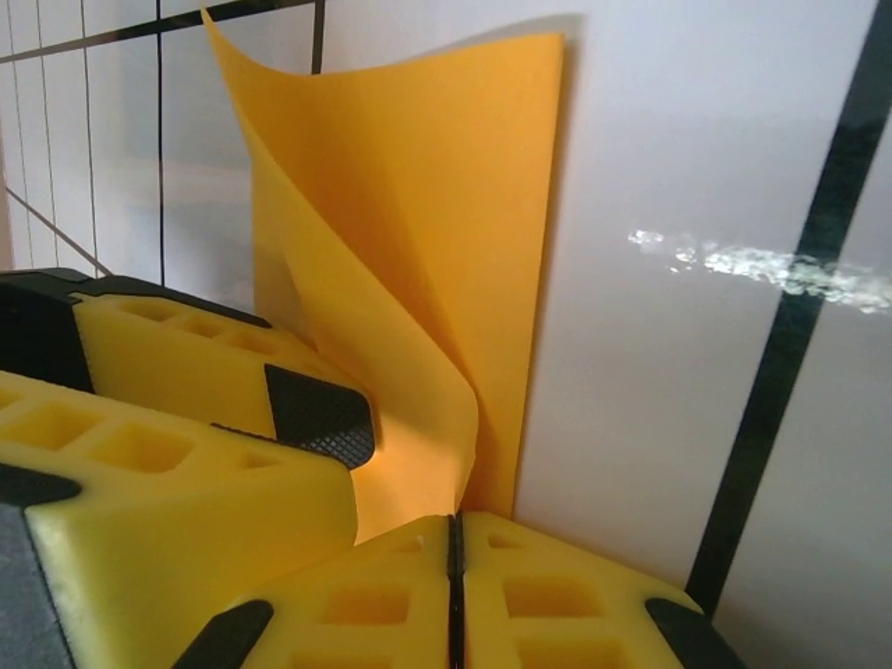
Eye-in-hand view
Operator: What planar nudge makes the fingers point straight at the paper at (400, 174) in centimetres? Digits only. Positive means left and up.
Robot: 1.0, 5.5
Operator: What's the remaining forward stroke to the paper in centimetres? Digits only.
Robot: 3.0
